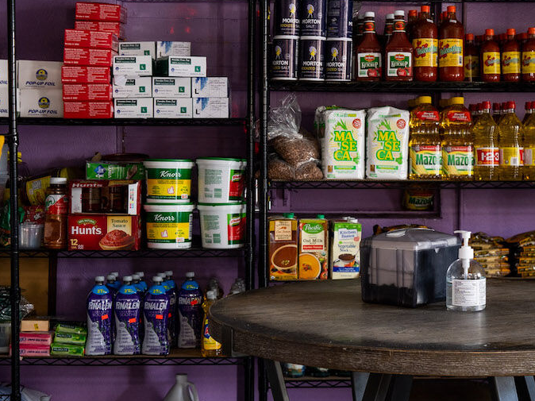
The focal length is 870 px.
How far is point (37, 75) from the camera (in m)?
3.445
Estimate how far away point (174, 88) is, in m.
3.428
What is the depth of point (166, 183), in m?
3.395
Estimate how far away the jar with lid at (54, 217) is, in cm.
345.5
